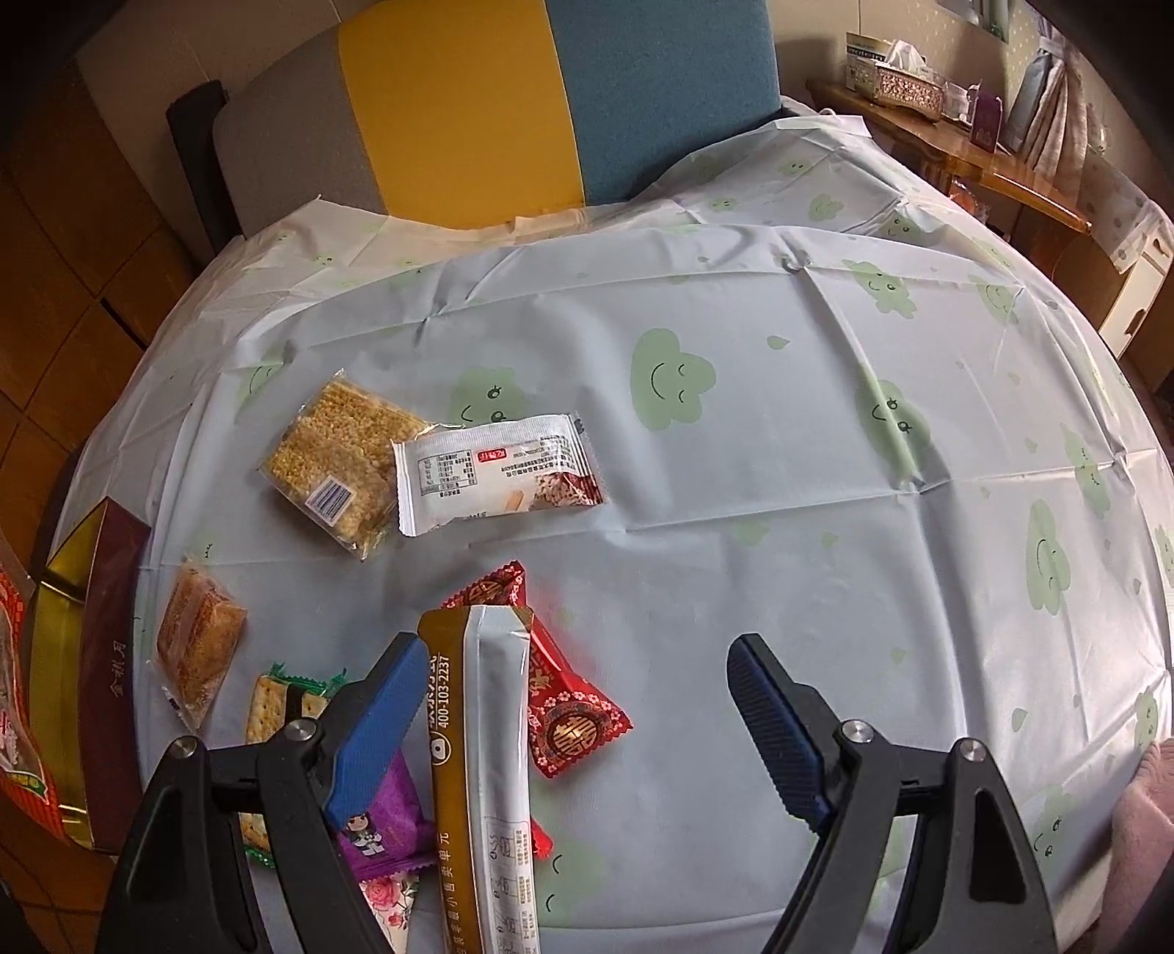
> Is it the red packet @ (x=577, y=720) or the white wafer pack @ (x=511, y=465) that's farther from the camera?
white wafer pack
> how far between the white wafer pack @ (x=511, y=465) and the red packet @ (x=577, y=720)
Answer in metres. No need to be exact. Number only.
0.11
